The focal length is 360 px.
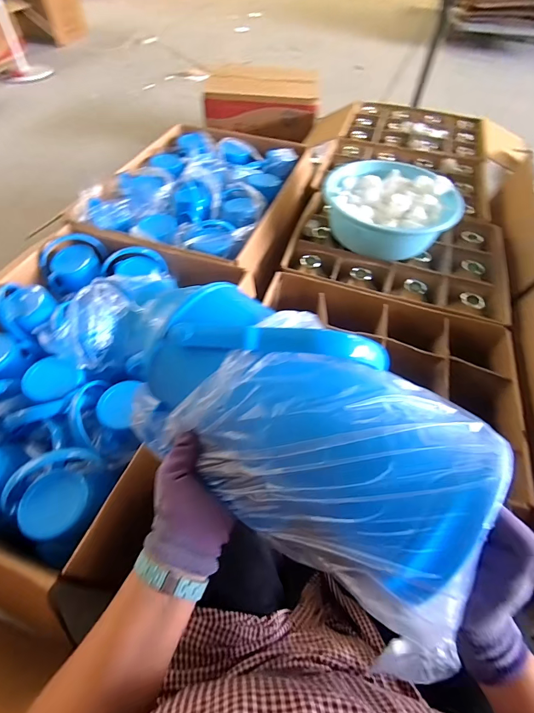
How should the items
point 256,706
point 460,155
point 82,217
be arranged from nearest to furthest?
point 256,706
point 82,217
point 460,155

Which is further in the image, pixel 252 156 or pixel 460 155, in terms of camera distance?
pixel 460 155

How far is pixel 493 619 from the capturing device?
0.316m

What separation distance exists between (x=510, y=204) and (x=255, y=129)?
122.3 centimetres

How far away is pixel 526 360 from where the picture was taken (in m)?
0.858

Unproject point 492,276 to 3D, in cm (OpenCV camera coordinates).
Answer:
(63.9, -22.9, 102.3)

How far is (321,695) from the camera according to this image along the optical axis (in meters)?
0.257

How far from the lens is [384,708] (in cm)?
26.1

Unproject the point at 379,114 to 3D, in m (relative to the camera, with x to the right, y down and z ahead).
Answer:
(0.532, -1.151, 1.662)

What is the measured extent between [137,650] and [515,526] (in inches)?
12.55

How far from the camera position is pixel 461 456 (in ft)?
0.859

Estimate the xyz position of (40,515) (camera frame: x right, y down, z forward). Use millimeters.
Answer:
(-350, 245, 549)

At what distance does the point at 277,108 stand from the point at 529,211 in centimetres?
122.6

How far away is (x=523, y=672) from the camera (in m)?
0.332

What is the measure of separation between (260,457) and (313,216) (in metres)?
1.081

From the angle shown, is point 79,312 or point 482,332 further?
point 482,332

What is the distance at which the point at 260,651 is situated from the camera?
432 millimetres

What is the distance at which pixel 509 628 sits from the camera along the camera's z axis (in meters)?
0.342

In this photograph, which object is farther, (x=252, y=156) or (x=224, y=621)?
(x=252, y=156)

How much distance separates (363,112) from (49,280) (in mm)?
1624

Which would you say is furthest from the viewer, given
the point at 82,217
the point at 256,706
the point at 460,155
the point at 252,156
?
the point at 460,155

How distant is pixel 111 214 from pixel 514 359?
105.9 cm

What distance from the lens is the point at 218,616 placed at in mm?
432
